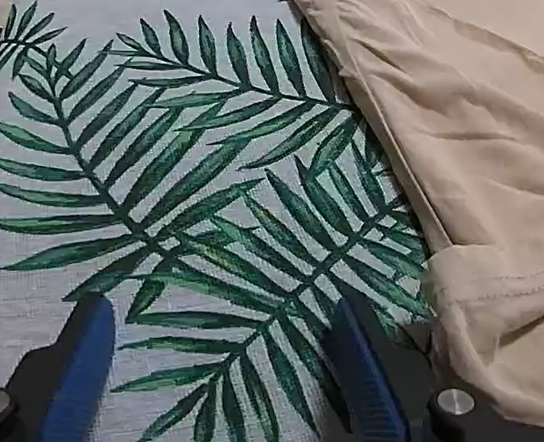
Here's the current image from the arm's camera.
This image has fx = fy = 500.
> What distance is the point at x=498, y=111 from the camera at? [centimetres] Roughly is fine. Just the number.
18
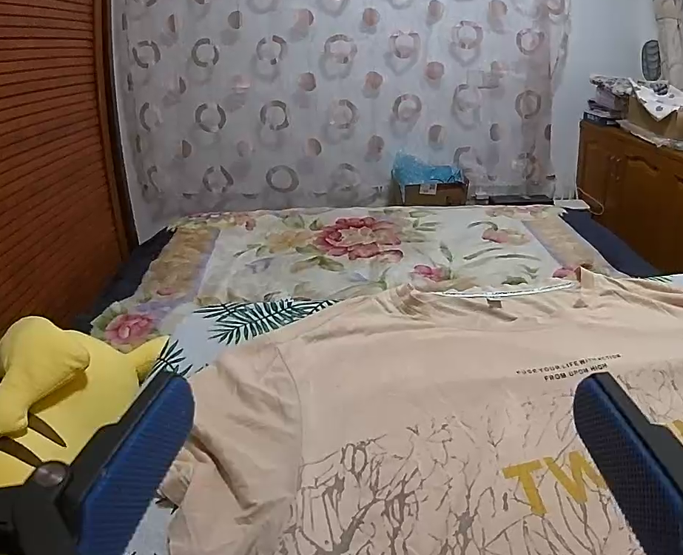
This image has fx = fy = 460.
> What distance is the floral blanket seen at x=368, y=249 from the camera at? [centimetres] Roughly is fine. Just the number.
129
